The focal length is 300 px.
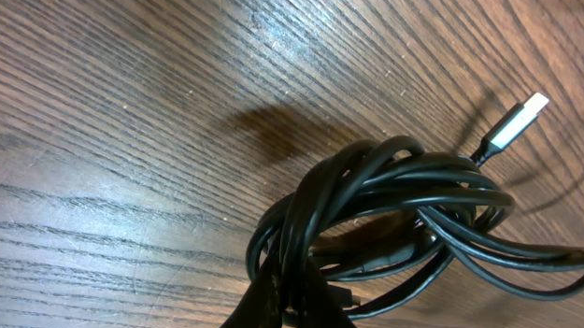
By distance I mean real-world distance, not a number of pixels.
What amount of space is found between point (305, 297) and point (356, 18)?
0.359ft

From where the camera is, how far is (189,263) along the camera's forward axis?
0.147 metres

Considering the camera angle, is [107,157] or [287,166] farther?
[287,166]

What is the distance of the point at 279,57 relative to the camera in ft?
0.403

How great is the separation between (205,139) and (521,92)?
166mm

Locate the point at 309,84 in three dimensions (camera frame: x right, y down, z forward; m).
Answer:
(0.008, -0.034, 0.130)

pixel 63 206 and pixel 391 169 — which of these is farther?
pixel 63 206

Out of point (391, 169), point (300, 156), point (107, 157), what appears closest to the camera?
point (391, 169)

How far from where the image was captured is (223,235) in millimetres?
147

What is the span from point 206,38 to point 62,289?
0.127 metres

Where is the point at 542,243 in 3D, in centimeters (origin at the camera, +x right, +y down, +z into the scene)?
(18.1, 5.7, 21.5)

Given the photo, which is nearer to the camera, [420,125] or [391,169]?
[391,169]

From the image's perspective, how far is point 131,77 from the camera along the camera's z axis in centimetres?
11.2

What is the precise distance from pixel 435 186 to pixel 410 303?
13.2 centimetres

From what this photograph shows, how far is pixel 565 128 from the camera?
179mm

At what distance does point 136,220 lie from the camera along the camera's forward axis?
5.23 inches

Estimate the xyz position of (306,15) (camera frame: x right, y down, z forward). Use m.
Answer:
(0.006, -0.059, 0.120)

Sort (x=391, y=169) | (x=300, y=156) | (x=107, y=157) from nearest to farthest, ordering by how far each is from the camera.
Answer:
(x=391, y=169), (x=107, y=157), (x=300, y=156)

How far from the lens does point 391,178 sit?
0.327ft

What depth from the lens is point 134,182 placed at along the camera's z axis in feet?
0.416

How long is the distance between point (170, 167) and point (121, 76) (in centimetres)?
4.0

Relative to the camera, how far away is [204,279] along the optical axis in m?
0.153

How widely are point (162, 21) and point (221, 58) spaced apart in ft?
0.078
